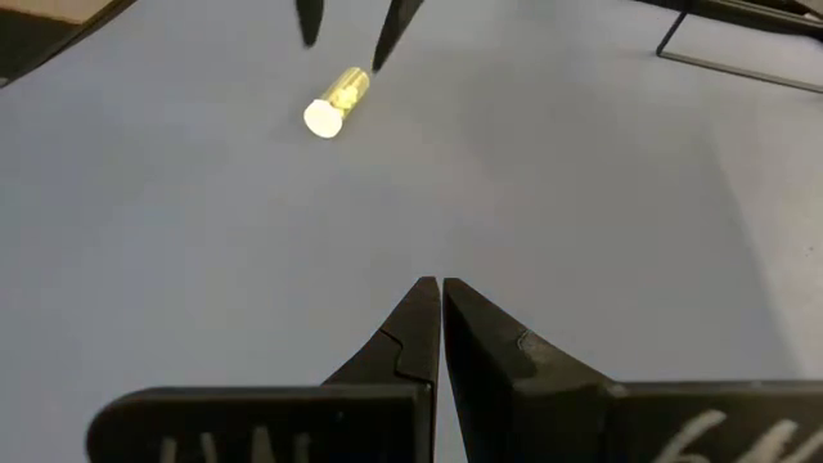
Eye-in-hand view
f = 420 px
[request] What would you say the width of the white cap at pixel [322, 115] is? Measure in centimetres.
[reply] 2.6cm.
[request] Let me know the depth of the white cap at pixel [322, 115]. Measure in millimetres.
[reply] 294mm.
